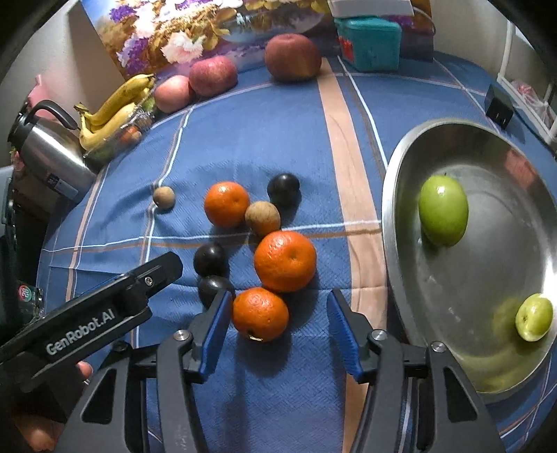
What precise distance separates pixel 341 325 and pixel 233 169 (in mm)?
166

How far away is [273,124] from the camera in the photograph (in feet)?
0.666

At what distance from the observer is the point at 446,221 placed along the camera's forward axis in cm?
10.2

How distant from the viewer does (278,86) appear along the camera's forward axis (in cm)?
23.4

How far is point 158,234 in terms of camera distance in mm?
198

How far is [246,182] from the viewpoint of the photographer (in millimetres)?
186

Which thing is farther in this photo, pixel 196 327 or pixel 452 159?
pixel 452 159

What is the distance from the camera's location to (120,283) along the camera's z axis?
0.076m

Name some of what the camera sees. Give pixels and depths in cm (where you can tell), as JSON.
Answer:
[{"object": "steel bowl", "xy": [411, 216], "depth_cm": 13.1}, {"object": "blue striped cloth", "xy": [278, 146], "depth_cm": 18.9}, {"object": "kettle", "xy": [48, 153]}, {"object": "teal box", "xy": [369, 43]}]

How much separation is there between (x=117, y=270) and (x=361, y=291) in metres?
0.256

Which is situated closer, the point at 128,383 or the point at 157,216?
the point at 128,383

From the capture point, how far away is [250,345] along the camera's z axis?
0.139 m

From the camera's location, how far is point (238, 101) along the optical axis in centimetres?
24.2

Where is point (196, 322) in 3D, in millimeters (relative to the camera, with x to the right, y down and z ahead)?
(-36, 37, 85)

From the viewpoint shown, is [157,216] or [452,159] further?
[157,216]

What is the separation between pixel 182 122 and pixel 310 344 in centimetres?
32.4

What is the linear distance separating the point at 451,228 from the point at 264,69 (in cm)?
35.0

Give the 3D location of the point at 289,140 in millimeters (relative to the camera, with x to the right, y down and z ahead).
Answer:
(11, -94, 188)
